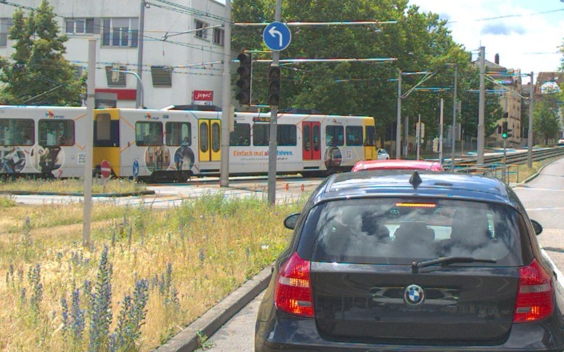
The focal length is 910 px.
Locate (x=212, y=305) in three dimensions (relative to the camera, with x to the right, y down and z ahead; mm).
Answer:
(-646, 1163, 8670)

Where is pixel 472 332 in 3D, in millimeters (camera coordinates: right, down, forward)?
(907, 713, 4272)

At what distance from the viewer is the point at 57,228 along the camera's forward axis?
17699 millimetres

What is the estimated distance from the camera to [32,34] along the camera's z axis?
211ft

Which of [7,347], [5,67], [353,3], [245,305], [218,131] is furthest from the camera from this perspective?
[353,3]

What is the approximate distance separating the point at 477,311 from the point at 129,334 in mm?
2864

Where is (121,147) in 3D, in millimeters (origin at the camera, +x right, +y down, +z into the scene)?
(-7375, -1286, 43009)

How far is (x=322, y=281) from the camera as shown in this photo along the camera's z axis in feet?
14.7

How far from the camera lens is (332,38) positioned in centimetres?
7272

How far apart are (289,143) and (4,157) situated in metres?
16.1

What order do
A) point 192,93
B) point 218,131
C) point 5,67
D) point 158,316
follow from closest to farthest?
1. point 158,316
2. point 218,131
3. point 5,67
4. point 192,93

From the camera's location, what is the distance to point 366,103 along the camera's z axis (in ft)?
248

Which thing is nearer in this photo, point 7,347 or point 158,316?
point 7,347

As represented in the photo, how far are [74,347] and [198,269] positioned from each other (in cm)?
433

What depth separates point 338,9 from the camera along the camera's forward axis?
73916mm

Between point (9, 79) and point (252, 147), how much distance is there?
21.9m

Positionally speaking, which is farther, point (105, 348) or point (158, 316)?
point (158, 316)

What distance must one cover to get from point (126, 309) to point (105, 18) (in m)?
66.4

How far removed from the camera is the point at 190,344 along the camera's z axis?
22.7ft

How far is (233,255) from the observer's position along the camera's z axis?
11388 millimetres

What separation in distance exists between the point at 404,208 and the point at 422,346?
2.32ft

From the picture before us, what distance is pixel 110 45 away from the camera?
235 ft

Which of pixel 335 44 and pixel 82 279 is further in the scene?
pixel 335 44
